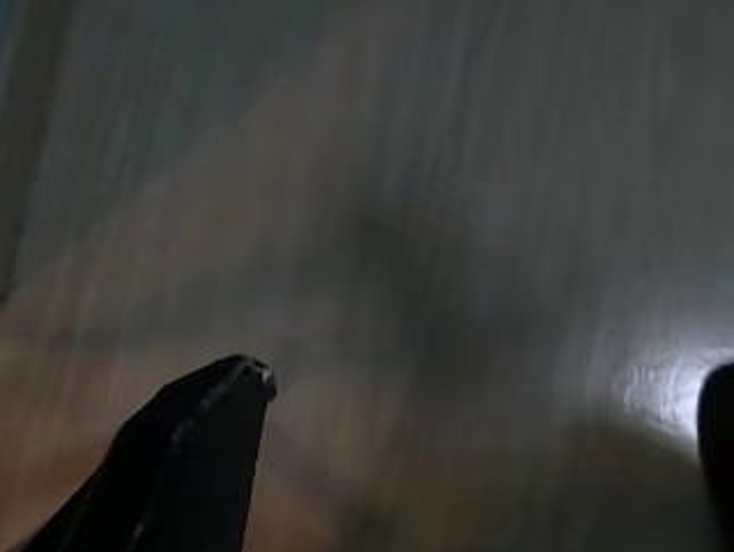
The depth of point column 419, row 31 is 64 centimetres.
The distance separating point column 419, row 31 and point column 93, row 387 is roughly 32 centimetres.
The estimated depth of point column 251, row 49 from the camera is 65 centimetres.
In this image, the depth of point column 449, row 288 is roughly 62 centimetres.
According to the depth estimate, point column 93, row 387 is 63 centimetres from the camera.
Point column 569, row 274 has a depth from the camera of 62 centimetres.
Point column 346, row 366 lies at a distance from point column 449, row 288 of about 9 centimetres.
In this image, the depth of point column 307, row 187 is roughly 64 centimetres.
